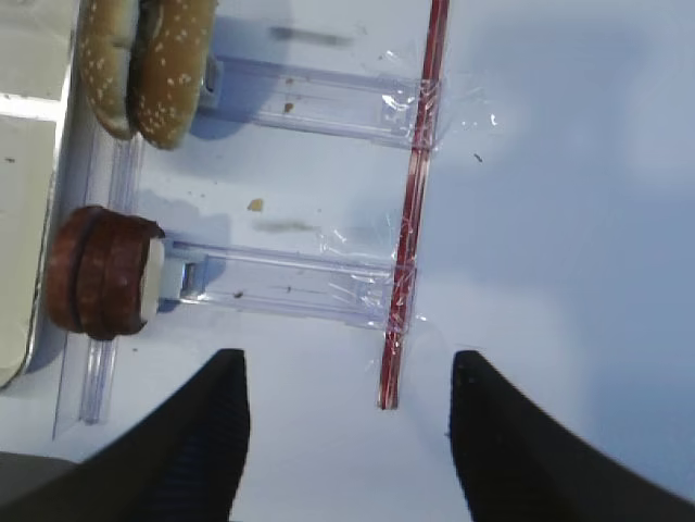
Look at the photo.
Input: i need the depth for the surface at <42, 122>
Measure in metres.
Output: 0.299
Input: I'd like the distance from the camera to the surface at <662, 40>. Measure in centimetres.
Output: 31.4
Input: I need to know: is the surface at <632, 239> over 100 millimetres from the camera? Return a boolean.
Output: True
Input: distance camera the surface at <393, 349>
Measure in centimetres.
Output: 31.0
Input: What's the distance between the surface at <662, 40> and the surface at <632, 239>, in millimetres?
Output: 118
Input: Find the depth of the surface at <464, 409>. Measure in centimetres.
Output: 10.7
